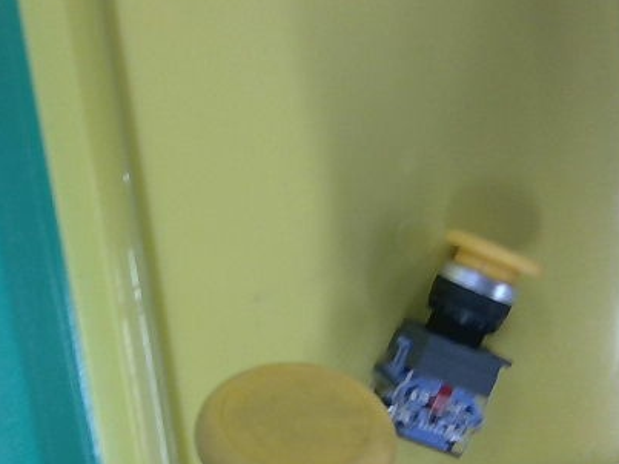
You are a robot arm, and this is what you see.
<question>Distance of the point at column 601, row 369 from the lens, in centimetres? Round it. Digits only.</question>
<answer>31</answer>
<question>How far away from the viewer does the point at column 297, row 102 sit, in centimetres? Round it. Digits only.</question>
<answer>27</answer>
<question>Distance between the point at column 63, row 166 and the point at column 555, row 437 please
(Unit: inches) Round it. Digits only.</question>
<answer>9</answer>
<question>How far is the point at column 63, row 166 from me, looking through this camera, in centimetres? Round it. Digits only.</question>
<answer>23</answer>
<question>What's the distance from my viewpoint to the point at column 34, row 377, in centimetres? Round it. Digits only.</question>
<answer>26</answer>
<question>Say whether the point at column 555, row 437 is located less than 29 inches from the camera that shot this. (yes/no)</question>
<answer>yes</answer>
